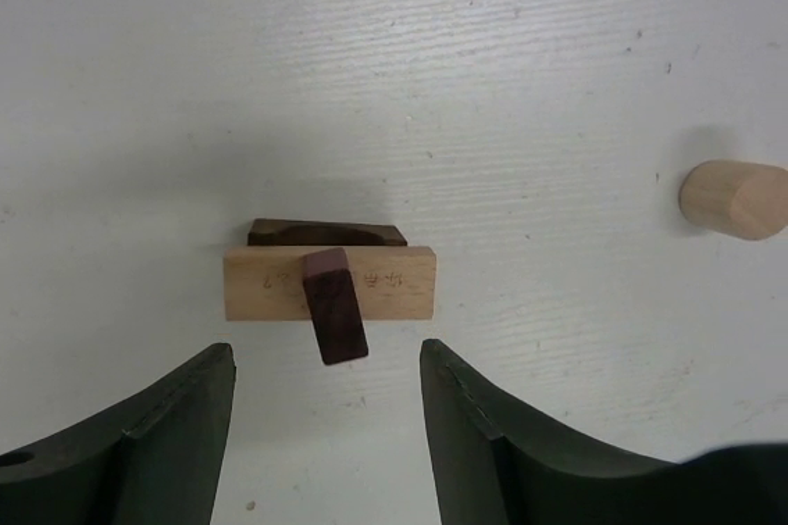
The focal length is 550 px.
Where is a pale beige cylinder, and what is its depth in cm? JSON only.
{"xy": [730, 197], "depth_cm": 21.0}
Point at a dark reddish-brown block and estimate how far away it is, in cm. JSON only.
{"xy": [330, 288], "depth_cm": 16.3}
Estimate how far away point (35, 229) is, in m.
0.224
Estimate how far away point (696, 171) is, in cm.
23.2
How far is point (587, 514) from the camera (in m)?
0.048
